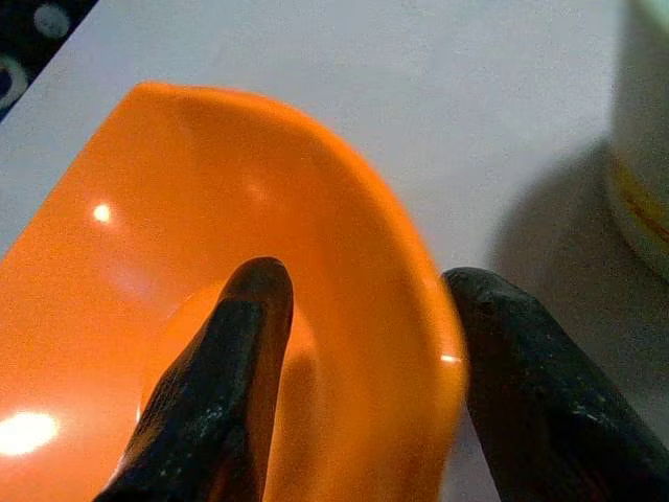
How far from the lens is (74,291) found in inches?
6.81

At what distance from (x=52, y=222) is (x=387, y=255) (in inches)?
6.09

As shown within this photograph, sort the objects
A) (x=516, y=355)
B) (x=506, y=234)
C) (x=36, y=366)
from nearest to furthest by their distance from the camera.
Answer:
1. (x=516, y=355)
2. (x=506, y=234)
3. (x=36, y=366)

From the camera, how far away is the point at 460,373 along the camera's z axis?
7.4 centimetres

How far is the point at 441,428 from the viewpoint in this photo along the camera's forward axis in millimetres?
71

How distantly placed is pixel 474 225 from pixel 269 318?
0.252 feet

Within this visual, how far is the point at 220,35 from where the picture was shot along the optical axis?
260 mm

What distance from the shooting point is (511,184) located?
0.418ft

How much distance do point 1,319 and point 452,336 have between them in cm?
17.7

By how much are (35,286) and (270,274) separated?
140mm

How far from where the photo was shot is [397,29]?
0.592 feet

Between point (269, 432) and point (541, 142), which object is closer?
point (269, 432)

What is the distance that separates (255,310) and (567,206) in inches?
3.64

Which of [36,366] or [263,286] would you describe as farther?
[36,366]

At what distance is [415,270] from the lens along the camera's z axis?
81 mm

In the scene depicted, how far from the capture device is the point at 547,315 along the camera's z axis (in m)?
0.071

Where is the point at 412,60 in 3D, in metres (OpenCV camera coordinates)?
(0.031, -0.075, 0.170)

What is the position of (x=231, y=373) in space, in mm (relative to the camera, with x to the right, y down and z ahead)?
(-15, 19, 62)

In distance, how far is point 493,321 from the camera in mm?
71

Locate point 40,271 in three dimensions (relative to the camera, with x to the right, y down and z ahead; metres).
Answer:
(-0.120, 0.010, 0.172)

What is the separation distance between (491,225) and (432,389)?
66 mm

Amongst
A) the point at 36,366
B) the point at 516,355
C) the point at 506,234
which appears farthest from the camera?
the point at 36,366

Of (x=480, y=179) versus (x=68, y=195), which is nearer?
(x=480, y=179)
